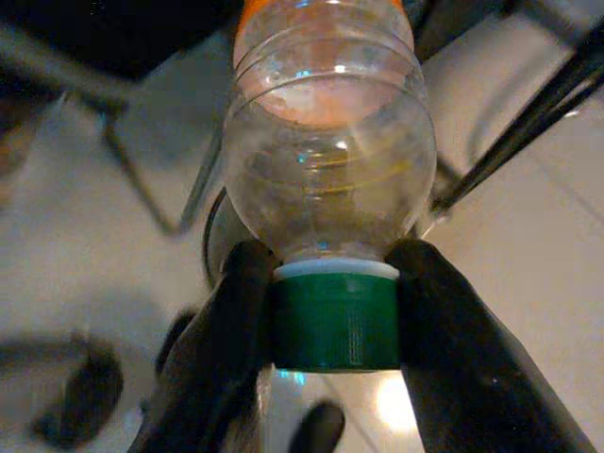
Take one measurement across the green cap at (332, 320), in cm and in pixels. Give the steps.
True span ≈ 2.1 cm
Endpoints: (332, 259), (333, 372)
Span in the image = √((333 - 332)² + (372 - 259)²) = 113 px
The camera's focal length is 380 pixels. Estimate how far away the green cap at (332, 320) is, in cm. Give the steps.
Depth = focal length × true span / span in the image = 380 × 2.1 / 113 = 7.1 cm
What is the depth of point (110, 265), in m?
0.722
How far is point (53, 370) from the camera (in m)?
0.328
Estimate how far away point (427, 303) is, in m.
0.070
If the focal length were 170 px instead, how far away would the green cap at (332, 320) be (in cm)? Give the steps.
Depth = focal length × true span / span in the image = 170 × 2.1 / 113 = 3.2 cm
